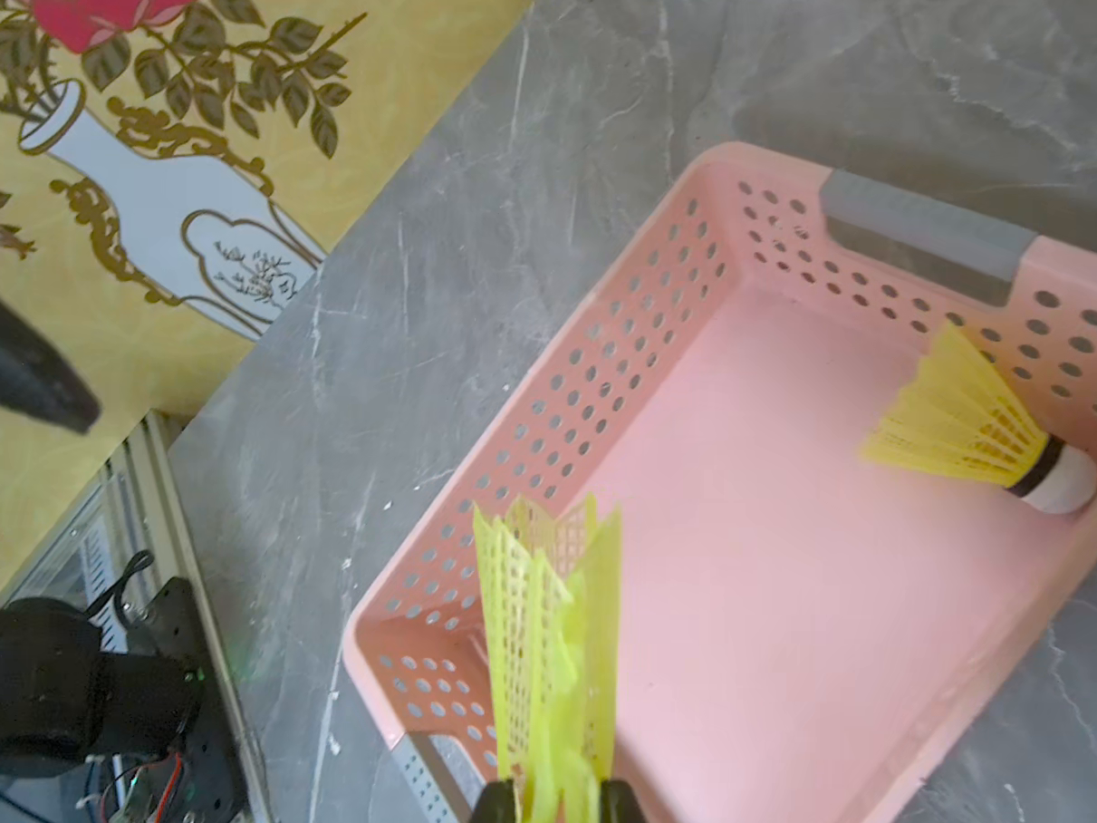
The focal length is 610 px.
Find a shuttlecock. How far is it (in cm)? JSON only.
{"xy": [957, 426], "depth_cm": 23.9}
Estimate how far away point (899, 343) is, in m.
0.300
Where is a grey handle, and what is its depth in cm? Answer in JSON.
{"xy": [884, 222], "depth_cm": 24.6}
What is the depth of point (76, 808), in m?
0.480
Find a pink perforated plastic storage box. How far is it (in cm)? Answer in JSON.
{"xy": [842, 595], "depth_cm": 27.6}
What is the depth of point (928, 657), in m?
0.253
